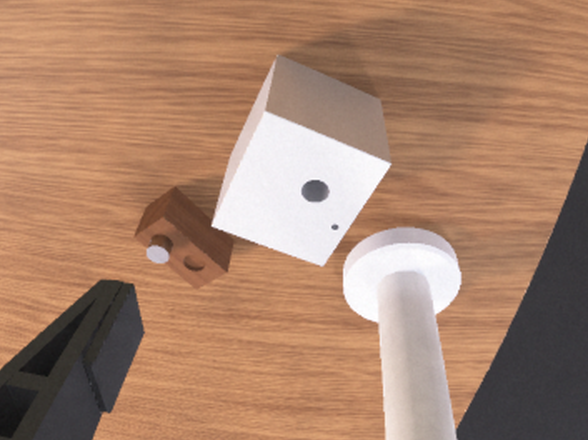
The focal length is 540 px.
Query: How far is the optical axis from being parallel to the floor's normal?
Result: 40 deg
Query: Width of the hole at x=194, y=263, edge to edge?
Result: 0.016 meters
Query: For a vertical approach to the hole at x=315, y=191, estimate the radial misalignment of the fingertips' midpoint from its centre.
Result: 0.094 meters
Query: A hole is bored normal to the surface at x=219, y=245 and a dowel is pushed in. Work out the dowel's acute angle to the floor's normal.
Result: 90 deg
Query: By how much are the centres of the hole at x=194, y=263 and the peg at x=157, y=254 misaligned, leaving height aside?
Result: 0.027 meters
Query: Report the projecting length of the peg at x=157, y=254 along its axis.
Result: 0.012 meters
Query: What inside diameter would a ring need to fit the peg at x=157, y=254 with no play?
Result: 0.016 meters
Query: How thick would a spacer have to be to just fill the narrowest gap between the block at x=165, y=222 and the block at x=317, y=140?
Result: 0.049 meters
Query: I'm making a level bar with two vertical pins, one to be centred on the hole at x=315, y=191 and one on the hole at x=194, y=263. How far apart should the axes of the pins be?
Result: 0.126 meters
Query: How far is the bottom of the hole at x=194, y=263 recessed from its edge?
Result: 0.004 meters
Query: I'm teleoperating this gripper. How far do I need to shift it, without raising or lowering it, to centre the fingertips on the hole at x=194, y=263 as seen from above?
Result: 0.211 meters
